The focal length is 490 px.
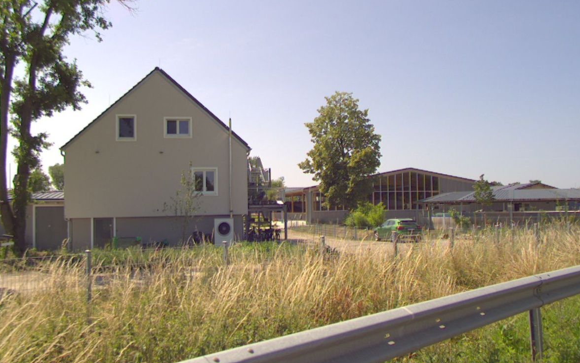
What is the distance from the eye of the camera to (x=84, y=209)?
27.3 metres

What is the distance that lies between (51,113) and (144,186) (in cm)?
777

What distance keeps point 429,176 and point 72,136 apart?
62.9 metres

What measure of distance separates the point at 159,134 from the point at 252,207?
7214mm

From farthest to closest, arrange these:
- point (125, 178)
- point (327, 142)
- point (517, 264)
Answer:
point (327, 142) > point (125, 178) > point (517, 264)

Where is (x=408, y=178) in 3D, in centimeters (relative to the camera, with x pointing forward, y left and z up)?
(7936, -1821, 48)

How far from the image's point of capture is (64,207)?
27143mm

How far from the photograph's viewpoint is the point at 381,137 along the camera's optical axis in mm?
55610

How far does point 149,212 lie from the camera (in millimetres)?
28226

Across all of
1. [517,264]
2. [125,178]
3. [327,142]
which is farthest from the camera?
[327,142]

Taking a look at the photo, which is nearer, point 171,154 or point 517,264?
point 517,264

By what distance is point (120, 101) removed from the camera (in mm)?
28132

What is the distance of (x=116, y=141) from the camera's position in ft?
91.8

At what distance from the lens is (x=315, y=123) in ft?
192

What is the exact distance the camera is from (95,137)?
27708 mm

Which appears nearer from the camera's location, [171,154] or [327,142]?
[171,154]

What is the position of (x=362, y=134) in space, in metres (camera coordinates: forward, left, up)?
(55.16, -7.76, 4.97)

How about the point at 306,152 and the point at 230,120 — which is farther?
the point at 306,152

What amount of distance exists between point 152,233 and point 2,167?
10122 millimetres

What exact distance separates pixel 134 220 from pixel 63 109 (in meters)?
7.96

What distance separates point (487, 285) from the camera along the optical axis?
10199mm

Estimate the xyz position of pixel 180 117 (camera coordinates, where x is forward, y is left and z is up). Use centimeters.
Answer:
(2902, 660, 370)

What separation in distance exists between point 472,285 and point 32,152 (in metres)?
19.6
